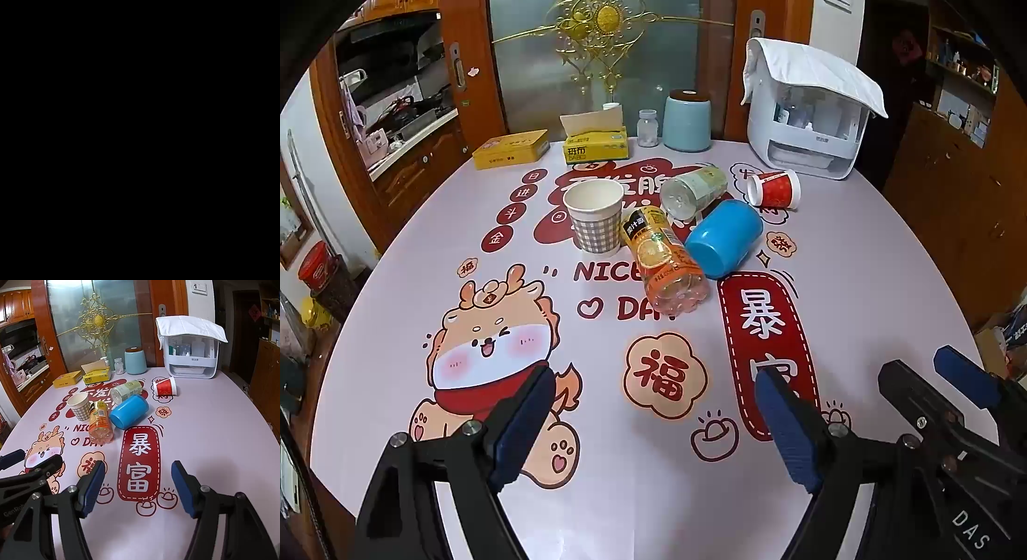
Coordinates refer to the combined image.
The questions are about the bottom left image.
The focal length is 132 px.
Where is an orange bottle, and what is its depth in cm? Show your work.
Pixel: (100, 421)
Opposite edges: (89, 424), (110, 420)
Apparent span = √((110 - 89)² + (424 - 420)²) = 21 px
Physical span ≈ 5.6 cm
Depth = focal length · physical span / apparent span = 132 · 5.6 / 21 = 35.2 cm
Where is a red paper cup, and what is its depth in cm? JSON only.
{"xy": [165, 386], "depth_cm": 43.6}
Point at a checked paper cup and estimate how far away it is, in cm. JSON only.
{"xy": [79, 406], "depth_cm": 36.3}
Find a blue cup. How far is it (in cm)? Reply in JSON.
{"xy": [129, 413], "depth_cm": 35.2}
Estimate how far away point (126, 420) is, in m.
0.347
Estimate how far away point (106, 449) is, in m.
0.334
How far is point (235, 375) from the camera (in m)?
2.219
